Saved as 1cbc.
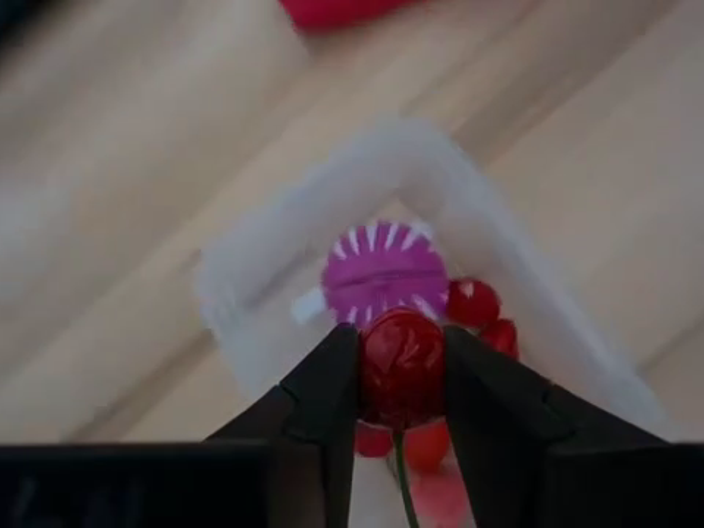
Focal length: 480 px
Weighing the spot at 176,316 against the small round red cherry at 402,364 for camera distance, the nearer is the small round red cherry at 402,364.
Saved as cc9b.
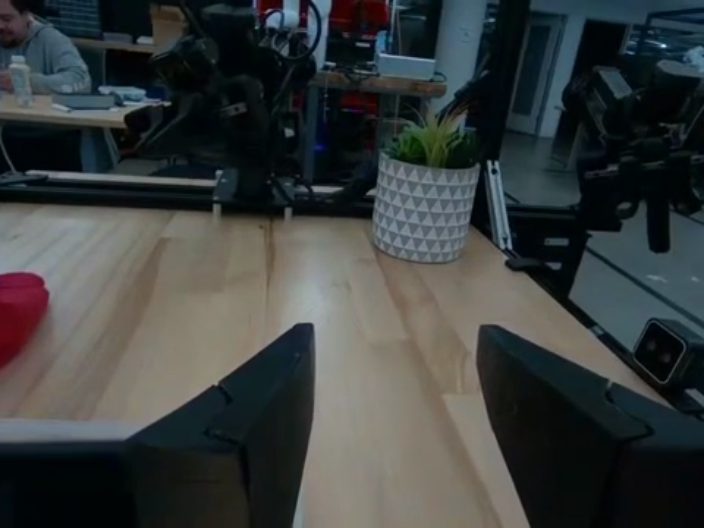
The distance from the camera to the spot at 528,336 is 473 millimetres.
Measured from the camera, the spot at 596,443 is 63 millimetres away.
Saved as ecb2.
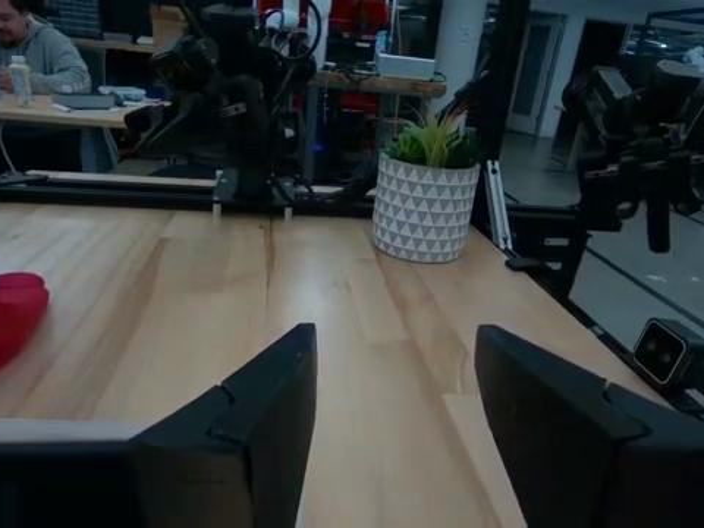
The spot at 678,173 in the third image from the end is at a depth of 221 millimetres.
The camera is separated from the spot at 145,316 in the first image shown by 263 millimetres.
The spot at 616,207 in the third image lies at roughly 747 millimetres from the camera.
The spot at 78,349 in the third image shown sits 384 millimetres from the camera.
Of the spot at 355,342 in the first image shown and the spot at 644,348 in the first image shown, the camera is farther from the spot at 644,348 in the first image shown.
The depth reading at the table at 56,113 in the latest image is 1900 millimetres.
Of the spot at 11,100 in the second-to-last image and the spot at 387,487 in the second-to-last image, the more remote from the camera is the spot at 11,100 in the second-to-last image.
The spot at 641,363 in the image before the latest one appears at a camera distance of 426 millimetres.
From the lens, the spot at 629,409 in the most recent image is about 66 millimetres away.
